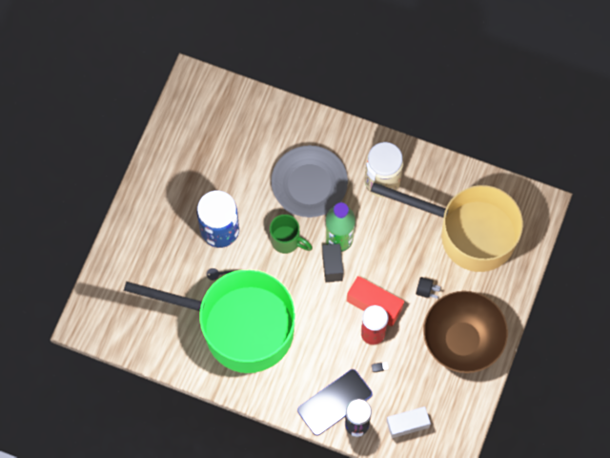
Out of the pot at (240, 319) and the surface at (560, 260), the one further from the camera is the surface at (560, 260).
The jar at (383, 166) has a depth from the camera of 3.5 m.
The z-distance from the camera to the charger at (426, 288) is 3.5 m.
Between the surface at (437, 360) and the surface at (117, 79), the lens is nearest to the surface at (437, 360).
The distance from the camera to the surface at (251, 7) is 4.6 m.
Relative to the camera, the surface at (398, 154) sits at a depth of 3.5 m.
